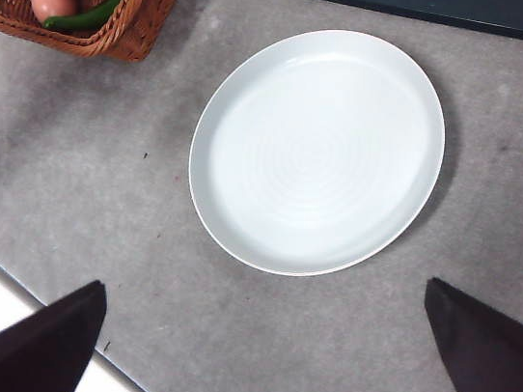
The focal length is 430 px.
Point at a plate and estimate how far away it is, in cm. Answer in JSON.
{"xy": [315, 152], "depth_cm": 32.1}
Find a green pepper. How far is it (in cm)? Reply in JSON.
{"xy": [98, 12], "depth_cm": 40.8}
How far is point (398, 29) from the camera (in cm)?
33.0
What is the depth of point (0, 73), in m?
0.510
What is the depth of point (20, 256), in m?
0.404
